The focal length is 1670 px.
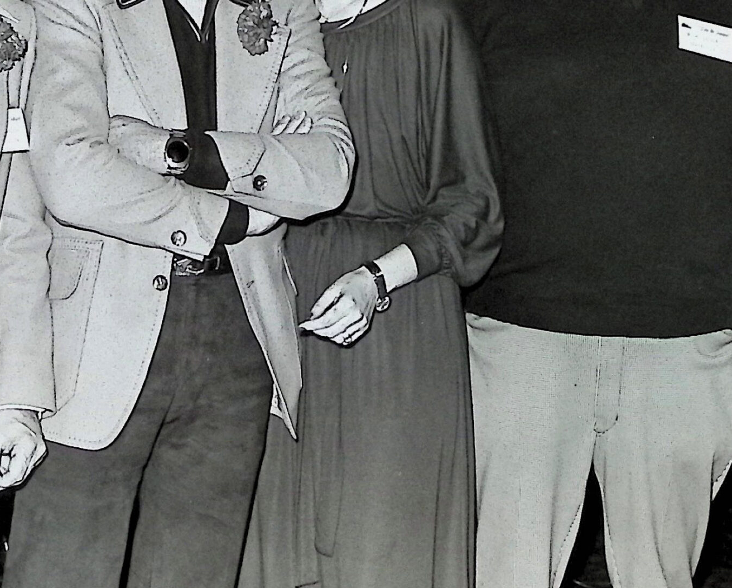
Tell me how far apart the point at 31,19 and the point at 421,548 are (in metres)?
1.10

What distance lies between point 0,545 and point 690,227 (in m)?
2.19

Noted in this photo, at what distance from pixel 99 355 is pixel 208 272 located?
0.73 feet

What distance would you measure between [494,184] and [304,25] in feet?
1.40

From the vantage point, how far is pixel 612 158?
9.54 ft

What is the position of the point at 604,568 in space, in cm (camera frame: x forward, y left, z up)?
(478, -68, -78)

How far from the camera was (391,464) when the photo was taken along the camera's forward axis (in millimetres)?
2857

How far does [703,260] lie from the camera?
2.96 metres

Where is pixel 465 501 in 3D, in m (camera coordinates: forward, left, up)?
(2.93, -0.17, -0.36)

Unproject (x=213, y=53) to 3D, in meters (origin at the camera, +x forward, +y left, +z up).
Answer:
(2.76, 0.25, 0.40)

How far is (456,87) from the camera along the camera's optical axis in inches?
112

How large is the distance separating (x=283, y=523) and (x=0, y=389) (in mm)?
555

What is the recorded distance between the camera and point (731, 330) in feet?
9.86

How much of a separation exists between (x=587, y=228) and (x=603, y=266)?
0.24 feet

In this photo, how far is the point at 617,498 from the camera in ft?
9.65

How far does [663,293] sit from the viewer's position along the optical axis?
9.60 ft

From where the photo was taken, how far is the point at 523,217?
2.96 m

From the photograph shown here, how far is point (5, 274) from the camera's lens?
2656 mm
